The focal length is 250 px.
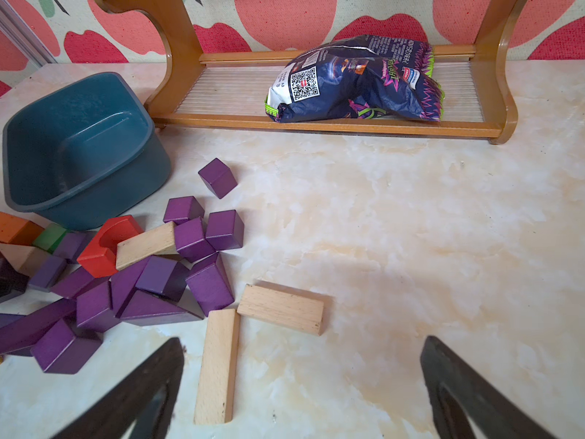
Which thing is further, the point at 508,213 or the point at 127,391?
the point at 508,213

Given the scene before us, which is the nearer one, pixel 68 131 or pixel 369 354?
pixel 369 354

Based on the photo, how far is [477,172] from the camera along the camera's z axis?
27.3 cm

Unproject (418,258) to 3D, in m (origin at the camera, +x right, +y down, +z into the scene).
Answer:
(0.122, 0.035, 0.234)

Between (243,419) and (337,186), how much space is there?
0.23 metres

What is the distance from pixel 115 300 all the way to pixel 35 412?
10.3cm

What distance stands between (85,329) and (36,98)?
0.56 m

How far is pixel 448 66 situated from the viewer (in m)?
0.38

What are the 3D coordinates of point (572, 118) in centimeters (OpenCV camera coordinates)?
(34.9, -11.7, 29.1)

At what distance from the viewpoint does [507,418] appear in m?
0.06

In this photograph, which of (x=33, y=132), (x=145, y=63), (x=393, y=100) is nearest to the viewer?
(x=393, y=100)

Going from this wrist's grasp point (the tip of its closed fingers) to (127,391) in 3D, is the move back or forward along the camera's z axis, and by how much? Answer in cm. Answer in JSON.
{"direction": "back", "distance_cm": 2.3}

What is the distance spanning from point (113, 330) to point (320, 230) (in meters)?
0.23

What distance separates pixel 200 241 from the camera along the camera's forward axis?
0.25 metres

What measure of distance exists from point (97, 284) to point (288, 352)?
21.1 cm

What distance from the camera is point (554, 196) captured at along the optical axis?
245 mm

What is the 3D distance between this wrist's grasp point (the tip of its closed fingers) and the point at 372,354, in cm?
13.3

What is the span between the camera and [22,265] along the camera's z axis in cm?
27.0

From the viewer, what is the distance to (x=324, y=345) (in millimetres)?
210

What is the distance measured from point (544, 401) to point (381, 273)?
13.2 cm

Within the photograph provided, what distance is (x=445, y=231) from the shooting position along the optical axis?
24.4 centimetres

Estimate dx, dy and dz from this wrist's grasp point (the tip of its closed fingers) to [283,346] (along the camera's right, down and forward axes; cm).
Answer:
(-1.1, 5.3, 11.8)

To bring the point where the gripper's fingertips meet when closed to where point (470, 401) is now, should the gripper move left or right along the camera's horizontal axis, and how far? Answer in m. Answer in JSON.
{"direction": "right", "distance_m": 0.050}

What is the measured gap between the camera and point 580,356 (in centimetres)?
17.9

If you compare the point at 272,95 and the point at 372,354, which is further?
the point at 272,95

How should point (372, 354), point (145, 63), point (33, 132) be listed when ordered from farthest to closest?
1. point (145, 63)
2. point (33, 132)
3. point (372, 354)

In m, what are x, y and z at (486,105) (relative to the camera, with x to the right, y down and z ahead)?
(0.249, -0.137, 0.303)
